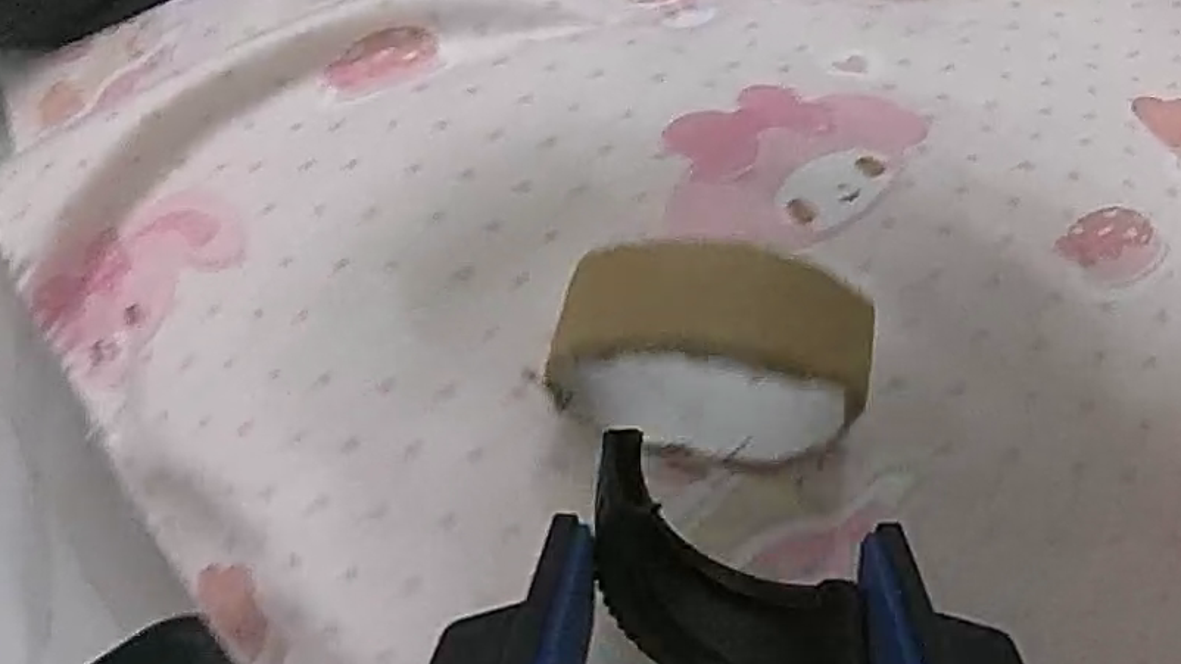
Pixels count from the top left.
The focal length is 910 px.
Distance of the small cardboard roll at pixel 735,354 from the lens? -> 12.8 cm
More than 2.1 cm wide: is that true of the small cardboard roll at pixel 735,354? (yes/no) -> yes
